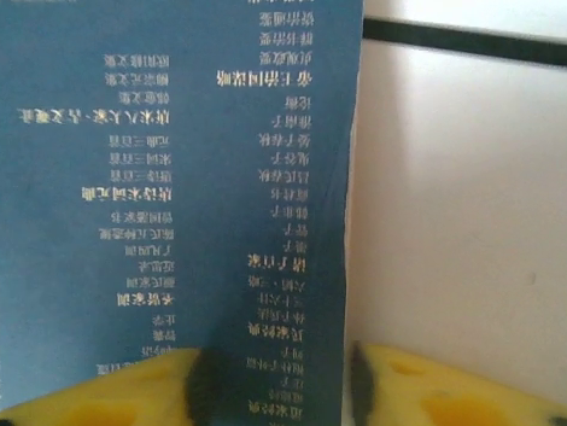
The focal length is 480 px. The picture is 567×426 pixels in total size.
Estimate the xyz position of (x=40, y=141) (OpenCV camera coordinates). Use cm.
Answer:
(-4.4, -1.3, 8.3)

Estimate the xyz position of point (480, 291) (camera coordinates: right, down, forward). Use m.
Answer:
(0.034, 0.013, 0.083)

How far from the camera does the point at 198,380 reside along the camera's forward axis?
0.284 ft

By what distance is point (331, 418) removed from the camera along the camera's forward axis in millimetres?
93

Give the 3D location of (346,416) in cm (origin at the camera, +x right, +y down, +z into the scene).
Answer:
(1.3, 4.2, 10.0)

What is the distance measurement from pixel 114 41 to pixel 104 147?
0.73 inches

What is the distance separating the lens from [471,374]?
0.251 feet

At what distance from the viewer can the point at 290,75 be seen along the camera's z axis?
0.264ft

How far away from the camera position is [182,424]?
0.08m

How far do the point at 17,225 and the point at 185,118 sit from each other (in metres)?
0.04

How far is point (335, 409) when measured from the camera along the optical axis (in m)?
0.09

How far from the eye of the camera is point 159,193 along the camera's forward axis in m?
0.09

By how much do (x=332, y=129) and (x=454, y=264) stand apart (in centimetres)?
3.2

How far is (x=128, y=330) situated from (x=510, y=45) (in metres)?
0.08

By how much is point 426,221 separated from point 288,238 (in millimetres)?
25

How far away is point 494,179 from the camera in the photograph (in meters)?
0.08

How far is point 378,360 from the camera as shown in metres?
0.08

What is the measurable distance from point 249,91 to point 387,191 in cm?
3.1
